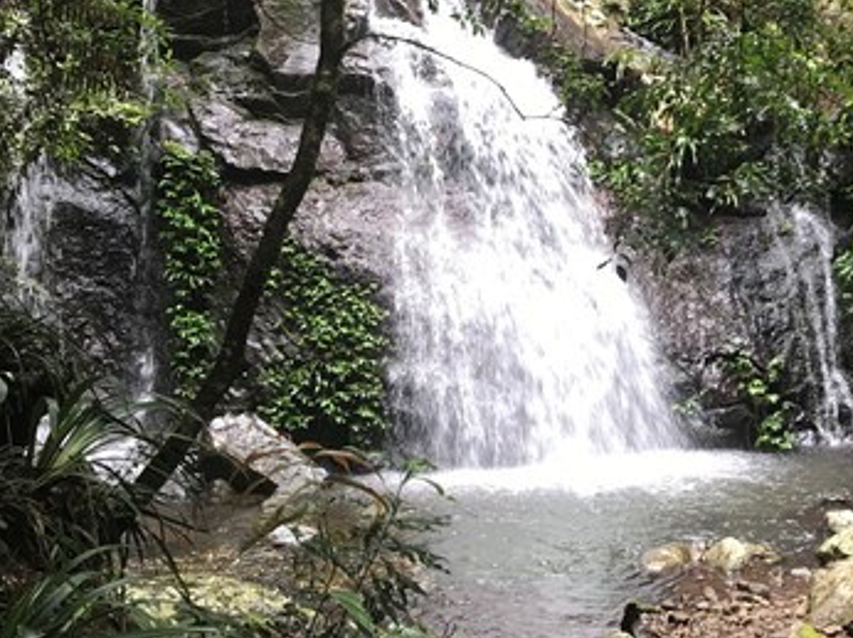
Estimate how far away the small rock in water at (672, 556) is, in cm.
624.8
